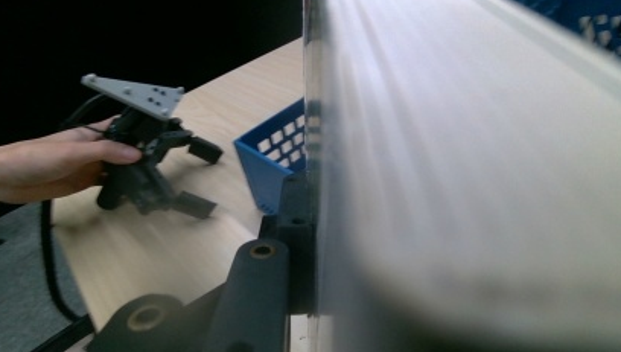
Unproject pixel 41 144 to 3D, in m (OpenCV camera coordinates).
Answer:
(-0.241, -0.029, 0.291)

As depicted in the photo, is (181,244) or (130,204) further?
(130,204)

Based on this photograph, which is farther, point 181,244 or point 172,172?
point 172,172

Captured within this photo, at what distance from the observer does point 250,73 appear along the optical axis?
0.627 meters

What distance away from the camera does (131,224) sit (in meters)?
0.366

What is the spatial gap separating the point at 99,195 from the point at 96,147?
101mm

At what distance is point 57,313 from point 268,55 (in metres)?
1.166

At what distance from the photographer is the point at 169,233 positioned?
0.347m

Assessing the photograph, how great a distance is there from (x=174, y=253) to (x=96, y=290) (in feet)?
0.249

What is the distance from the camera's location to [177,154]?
45.8cm

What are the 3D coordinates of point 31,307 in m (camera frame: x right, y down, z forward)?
(-0.999, 0.469, 1.157)

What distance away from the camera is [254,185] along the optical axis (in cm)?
31.9

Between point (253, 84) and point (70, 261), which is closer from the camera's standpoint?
point (70, 261)

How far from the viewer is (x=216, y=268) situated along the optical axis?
30.5 centimetres

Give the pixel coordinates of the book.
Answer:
[477, 185]

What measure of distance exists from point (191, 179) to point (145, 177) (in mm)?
96

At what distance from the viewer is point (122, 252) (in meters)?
0.337

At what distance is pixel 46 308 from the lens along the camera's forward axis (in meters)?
1.146
